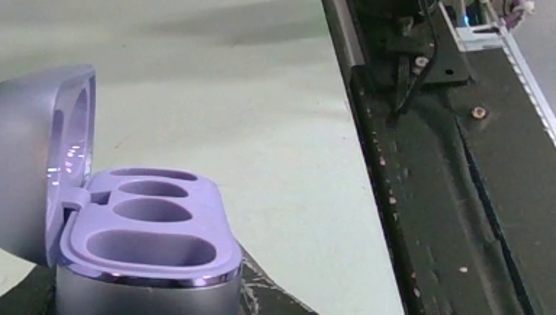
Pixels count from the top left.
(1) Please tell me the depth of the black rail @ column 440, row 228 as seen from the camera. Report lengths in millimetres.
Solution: approx. 416 millimetres
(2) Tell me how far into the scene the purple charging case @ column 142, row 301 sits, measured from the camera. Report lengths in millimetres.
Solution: approx. 84 millimetres
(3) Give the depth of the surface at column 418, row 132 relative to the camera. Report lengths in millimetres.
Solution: approx. 467 millimetres
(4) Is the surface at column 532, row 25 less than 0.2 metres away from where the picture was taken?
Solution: no
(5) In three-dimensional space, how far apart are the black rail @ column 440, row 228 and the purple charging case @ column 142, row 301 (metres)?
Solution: approx. 0.354 metres
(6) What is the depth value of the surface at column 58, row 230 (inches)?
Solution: approx. 3.9 inches
